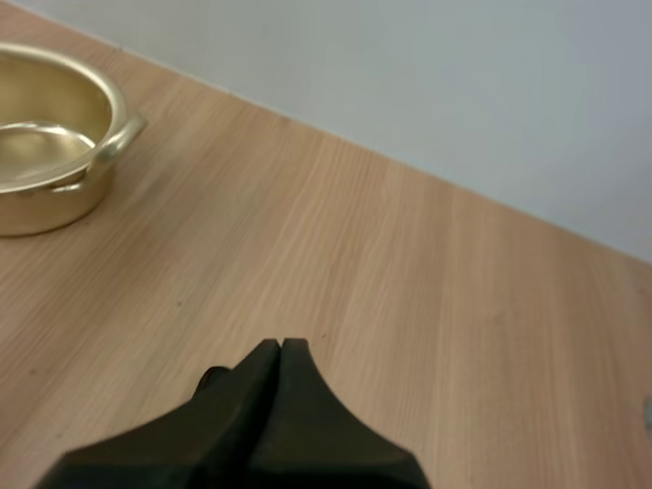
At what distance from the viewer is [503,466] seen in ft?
0.939

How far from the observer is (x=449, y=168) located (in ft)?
1.504

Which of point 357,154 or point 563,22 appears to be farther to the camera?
point 357,154

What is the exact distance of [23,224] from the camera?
0.271 m

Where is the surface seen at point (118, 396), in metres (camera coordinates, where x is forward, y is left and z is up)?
(0.248, 0.133, -0.094)

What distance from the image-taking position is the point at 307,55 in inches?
15.95

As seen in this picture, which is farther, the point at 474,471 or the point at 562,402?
the point at 562,402

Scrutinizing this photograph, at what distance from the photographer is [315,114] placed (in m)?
0.454

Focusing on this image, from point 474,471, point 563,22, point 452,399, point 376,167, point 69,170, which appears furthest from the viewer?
point 376,167

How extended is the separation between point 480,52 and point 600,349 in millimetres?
304

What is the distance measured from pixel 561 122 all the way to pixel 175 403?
0.421 meters

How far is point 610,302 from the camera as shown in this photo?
1.378 ft

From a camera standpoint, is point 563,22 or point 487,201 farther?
point 487,201

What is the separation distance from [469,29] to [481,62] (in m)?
0.033

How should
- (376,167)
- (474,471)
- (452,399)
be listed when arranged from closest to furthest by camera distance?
(474,471) → (452,399) → (376,167)

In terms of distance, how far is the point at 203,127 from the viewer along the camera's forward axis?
16.38 inches

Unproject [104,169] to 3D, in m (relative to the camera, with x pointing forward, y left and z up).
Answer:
(0.271, 0.155, 0.055)

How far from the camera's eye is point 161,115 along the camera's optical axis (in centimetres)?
41.2

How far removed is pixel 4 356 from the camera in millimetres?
245

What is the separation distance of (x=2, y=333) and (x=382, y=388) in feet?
0.853

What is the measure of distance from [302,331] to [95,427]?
0.480 feet

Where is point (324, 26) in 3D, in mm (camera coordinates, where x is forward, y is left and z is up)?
(380, 4, 215)

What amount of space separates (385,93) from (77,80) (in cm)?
28.1
